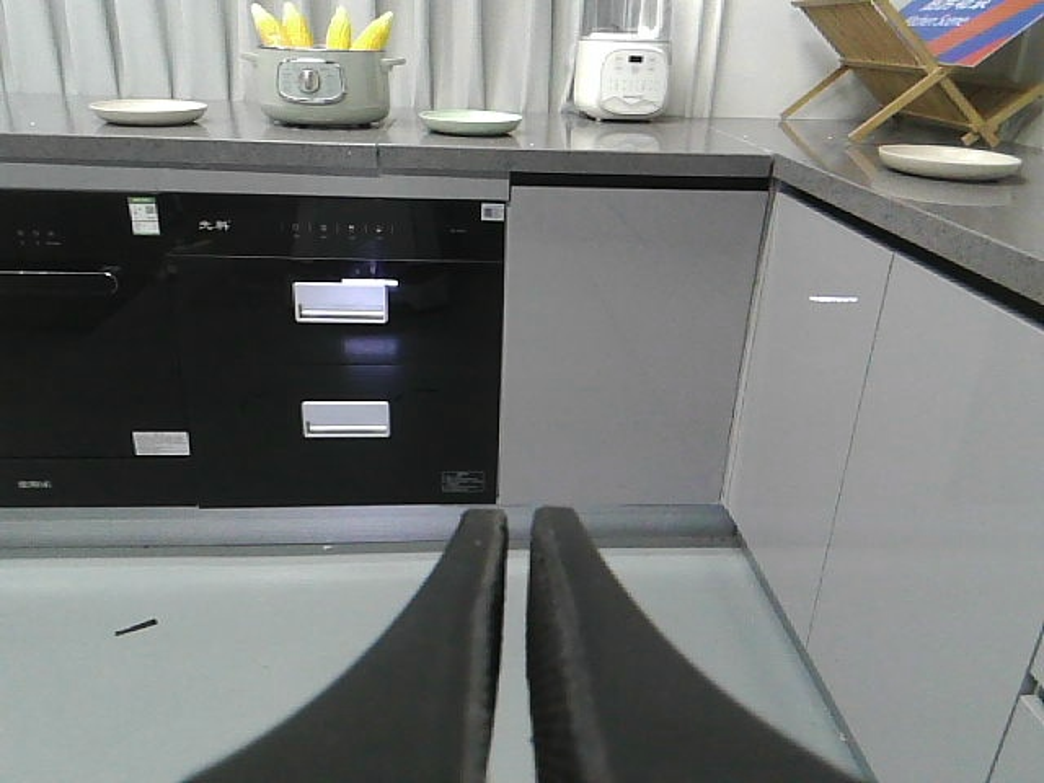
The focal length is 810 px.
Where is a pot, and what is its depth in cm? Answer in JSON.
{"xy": [305, 85], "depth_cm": 143.2}
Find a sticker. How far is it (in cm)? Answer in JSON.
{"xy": [150, 444], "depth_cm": 155.1}
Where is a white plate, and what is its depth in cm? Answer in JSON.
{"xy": [132, 110], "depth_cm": 149.2}
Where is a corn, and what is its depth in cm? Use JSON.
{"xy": [376, 36], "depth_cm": 152.1}
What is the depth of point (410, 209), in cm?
140.6
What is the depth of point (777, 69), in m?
1.95
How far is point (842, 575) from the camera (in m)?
1.16
